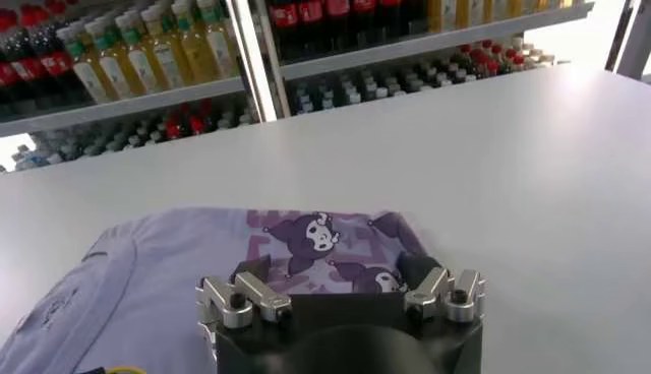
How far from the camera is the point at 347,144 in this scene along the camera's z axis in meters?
0.38

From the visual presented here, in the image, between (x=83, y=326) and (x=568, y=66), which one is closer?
(x=83, y=326)

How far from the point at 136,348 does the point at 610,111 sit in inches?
18.46

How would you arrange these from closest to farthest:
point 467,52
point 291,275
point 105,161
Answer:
point 291,275 < point 105,161 < point 467,52

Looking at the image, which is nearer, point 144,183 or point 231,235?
point 231,235

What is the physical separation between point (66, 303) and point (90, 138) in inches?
45.24

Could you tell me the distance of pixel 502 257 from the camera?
0.23 meters

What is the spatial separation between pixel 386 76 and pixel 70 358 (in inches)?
43.91

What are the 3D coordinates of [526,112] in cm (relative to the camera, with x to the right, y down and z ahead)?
(22.0, -8.8, 37.4)

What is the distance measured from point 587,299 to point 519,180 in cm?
11.7

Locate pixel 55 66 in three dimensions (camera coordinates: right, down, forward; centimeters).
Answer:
(-71.9, -32.7, 87.7)

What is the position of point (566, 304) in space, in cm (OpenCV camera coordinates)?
(13.6, 6.5, 19.3)

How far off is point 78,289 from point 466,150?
34.1 centimetres

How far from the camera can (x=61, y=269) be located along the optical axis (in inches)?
11.22

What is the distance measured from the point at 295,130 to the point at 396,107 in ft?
0.44

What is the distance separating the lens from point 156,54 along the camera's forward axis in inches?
35.02

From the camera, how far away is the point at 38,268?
0.29 m

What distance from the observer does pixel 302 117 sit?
1.486 feet

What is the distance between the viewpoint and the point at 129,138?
1.07 m

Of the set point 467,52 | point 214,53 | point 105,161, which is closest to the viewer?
point 105,161

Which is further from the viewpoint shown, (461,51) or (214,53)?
(461,51)

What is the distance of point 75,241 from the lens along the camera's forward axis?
31.5 cm

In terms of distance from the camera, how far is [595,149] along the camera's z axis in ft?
0.99
